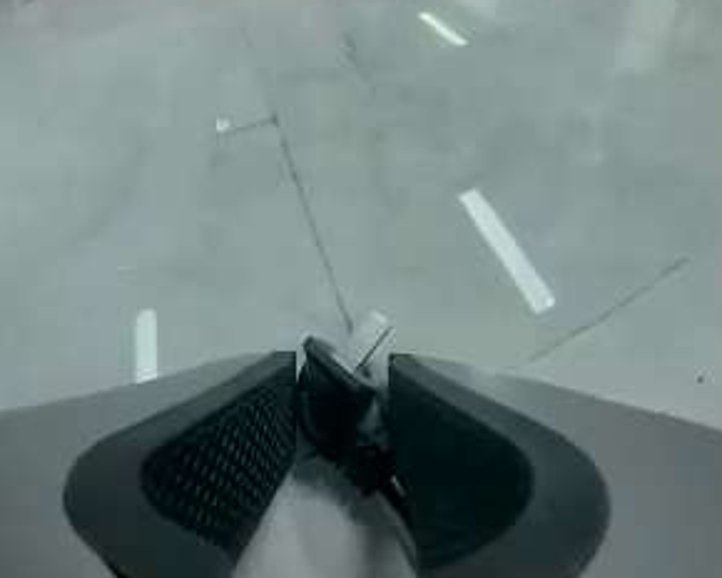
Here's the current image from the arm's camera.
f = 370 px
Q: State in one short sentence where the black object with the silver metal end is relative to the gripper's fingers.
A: It is between the gripper's two fingers.
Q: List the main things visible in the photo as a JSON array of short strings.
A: ["gripper with two dark-padded fingers", "black object with a silver metal end", "pale grey floor-like surface", "dark lines on the surface", "bright white strips on the surface"]
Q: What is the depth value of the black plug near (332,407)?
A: ~11.0 cm
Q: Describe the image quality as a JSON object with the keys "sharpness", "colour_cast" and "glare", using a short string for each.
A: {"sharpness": "somewhat soft", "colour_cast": "cool grey-green", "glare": "bright white patches on the surface"}
